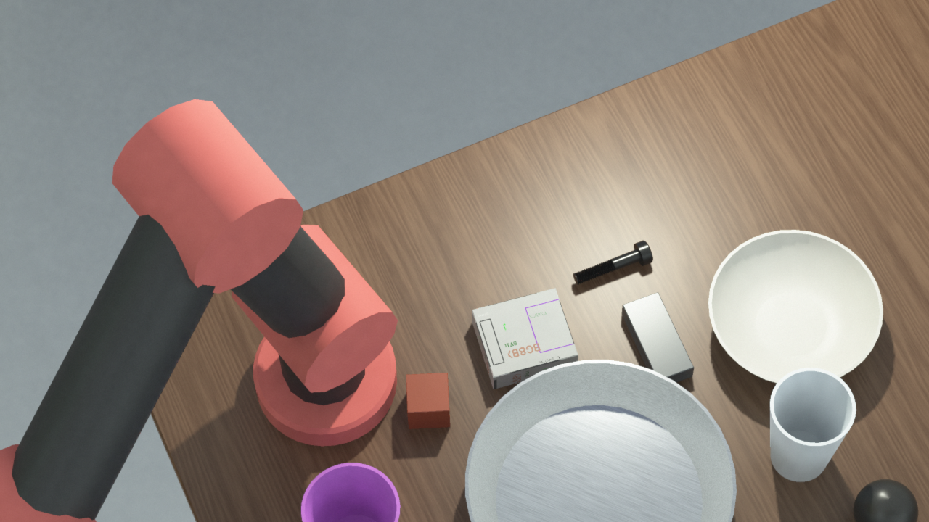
**Question:** Measure the box at (523,337) to the cup at (808,419), straight line. Use m. No need to be exact. Reply in plain English.
**Answer:** The distance of the box at (523,337) from the cup at (808,419) is about 0.3 metres.

**Question:** From where this photo was taken, how far away is the block at (657,338)? Use m. No need to be exact. Reply in plain English.
**Answer:** Relative to the camera, the block at (657,338) sits at a depth of 2.2 metres.

**Question:** Distance of the cup at (808,419) from the lens? Use m. No need to be exact. Reply in plain English.
**Answer:** Relative to the camera, the cup at (808,419) sits at a depth of 2.1 metres.

**Question:** Depth check: is the bolt at (617,262) in front of point (148,116) from the camera's point of view?
**Answer:** yep

